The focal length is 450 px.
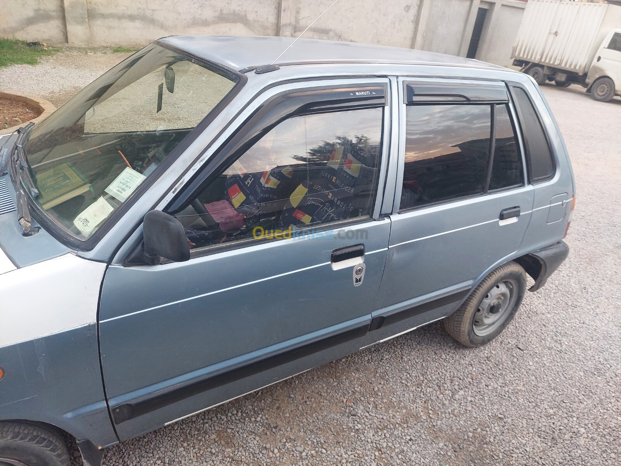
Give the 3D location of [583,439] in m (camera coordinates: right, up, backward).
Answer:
(1.61, -1.21, -2.63)

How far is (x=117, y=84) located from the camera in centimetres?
242

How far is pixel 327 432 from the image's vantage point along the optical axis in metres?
2.48

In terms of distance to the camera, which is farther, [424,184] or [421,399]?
[421,399]

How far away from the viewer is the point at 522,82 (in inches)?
108

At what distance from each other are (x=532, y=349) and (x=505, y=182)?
1398 mm

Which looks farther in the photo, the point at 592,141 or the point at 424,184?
the point at 592,141

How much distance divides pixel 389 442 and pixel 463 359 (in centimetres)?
98

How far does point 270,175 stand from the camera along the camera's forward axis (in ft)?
6.42

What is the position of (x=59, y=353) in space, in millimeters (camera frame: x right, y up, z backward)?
(-880, -423, -1572)

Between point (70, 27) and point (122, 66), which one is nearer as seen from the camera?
point (122, 66)

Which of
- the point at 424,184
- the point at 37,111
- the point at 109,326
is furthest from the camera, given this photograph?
the point at 37,111

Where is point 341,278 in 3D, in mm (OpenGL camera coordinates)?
(149, -219, -2166)

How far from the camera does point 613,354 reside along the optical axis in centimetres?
335

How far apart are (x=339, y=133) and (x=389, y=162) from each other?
0.98 feet

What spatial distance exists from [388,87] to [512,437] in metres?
2.09

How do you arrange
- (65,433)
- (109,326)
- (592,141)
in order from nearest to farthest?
(109,326)
(65,433)
(592,141)

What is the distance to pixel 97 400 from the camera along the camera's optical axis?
1.71 m

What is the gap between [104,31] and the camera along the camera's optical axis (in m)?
10.5

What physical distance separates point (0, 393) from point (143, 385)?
482 mm

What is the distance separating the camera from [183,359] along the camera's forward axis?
1873 millimetres

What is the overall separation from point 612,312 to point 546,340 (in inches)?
34.5

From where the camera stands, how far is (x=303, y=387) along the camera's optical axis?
8.99 feet
